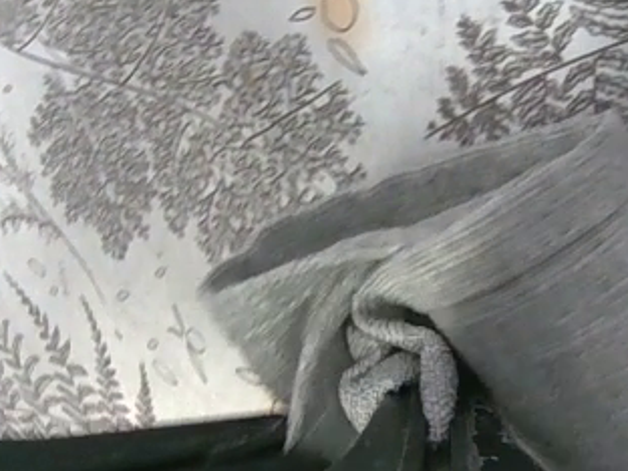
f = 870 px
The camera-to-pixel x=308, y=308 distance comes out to 14.2 centimeters.
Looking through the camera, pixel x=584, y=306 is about 11.8 centimeters away.
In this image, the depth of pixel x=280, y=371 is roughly 14.8 centimeters.
